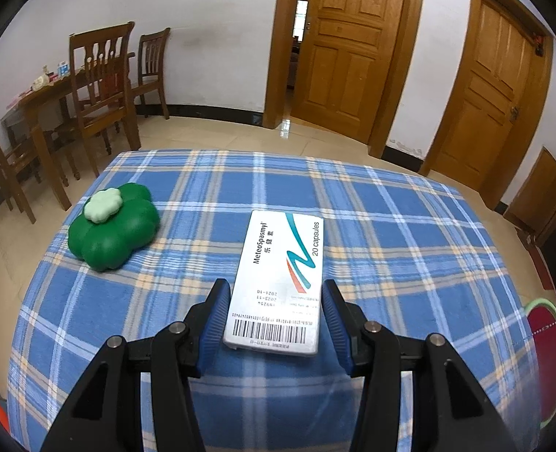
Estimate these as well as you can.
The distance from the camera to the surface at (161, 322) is 12.5 centimeters.
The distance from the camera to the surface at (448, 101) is 107.7 centimeters.
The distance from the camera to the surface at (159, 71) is 142.6 centimeters.
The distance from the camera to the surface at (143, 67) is 145.2 centimeters.
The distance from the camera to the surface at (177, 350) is 6.4 centimeters.
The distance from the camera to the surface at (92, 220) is 13.6 centimeters.
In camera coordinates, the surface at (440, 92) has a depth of 105.8 centimeters.
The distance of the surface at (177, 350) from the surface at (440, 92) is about 182.4 centimeters.
